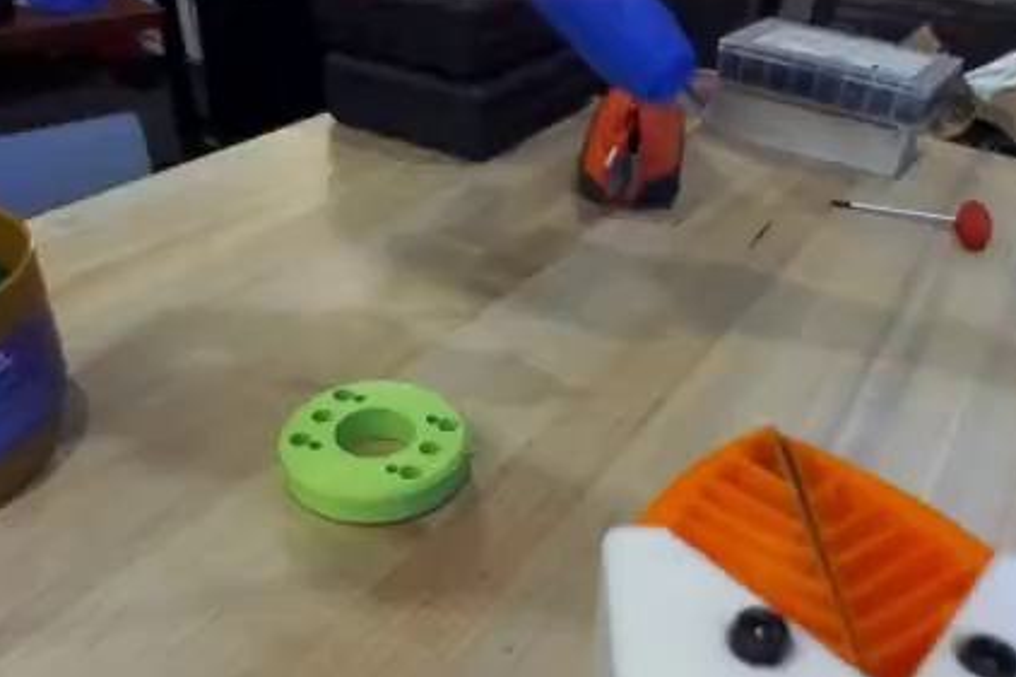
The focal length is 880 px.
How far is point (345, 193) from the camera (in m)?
0.679
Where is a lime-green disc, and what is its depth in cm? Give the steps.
Location: (374, 437)
Opposite edges: (280, 451), (465, 451)
Apparent span = 465 - 280 = 185 px
Physical span ≈ 8.5 cm
Depth = focal length · physical span / apparent span = 880 · 8.5 / 185 = 40.4 cm
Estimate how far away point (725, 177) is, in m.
0.769
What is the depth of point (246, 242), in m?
0.601
